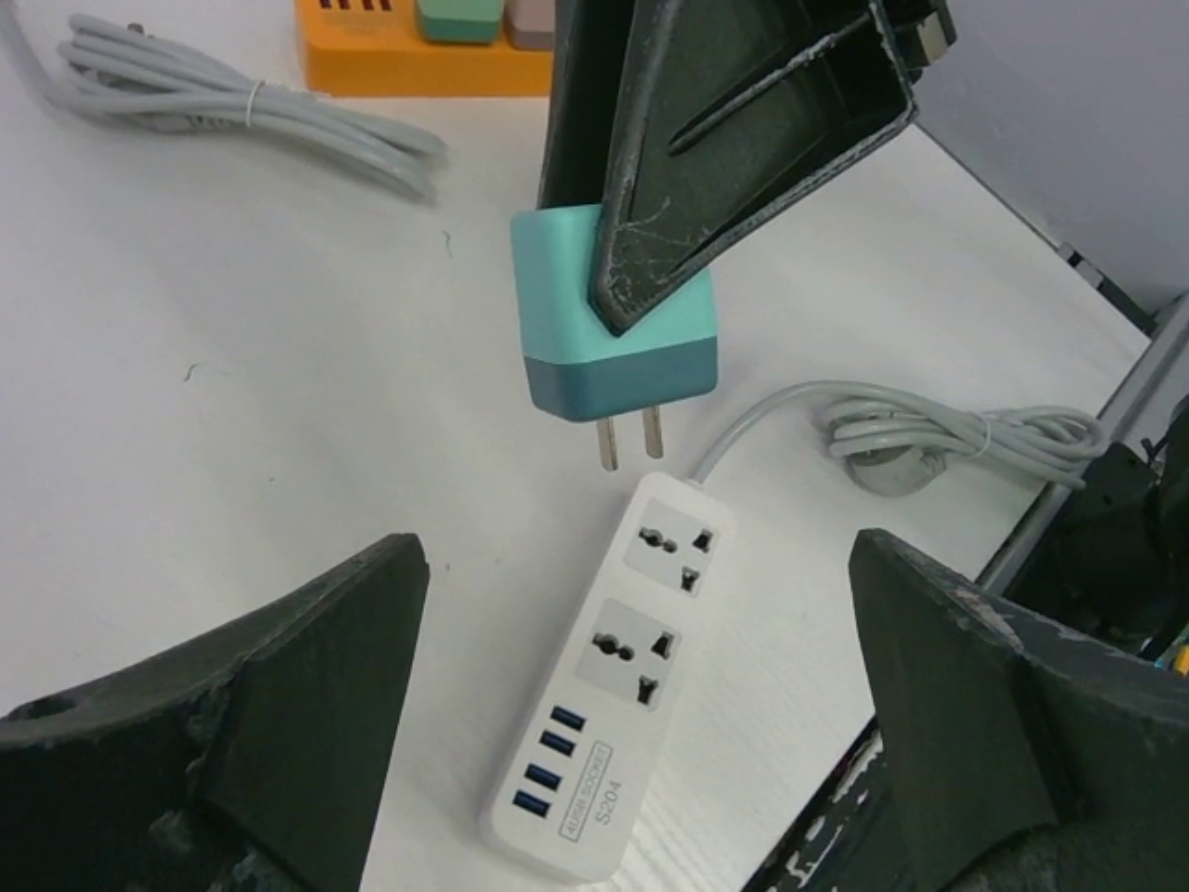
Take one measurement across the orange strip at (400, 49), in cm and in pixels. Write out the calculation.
Physical size ≈ 12.1 cm
Edge pixels: (301, 49), (534, 49)
Size in the image = 534 - 301 = 233 px
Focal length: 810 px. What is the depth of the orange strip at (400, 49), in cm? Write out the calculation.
Distance from the camera = focal length * physical size / size in the image = 810 * 12.1 / 233 = 42.1 cm
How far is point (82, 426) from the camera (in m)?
0.312
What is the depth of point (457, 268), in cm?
40.2
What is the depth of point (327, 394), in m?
0.350
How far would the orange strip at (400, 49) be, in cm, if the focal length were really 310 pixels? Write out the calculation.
Distance from the camera = focal length * physical size / size in the image = 310 * 12.1 / 233 = 16.1 cm
